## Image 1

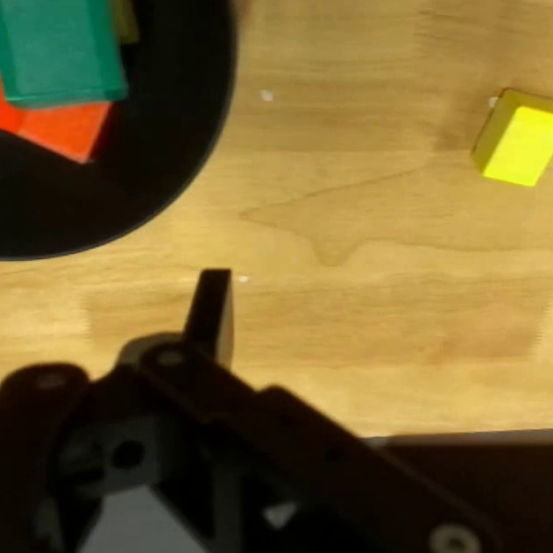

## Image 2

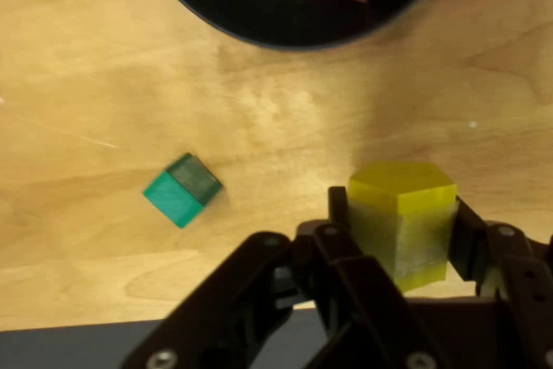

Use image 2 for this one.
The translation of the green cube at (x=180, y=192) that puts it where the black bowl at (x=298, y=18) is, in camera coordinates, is 0.08 m right, 0.10 m up and 0.03 m back.
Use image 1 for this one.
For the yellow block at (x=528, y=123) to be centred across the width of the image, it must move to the left.
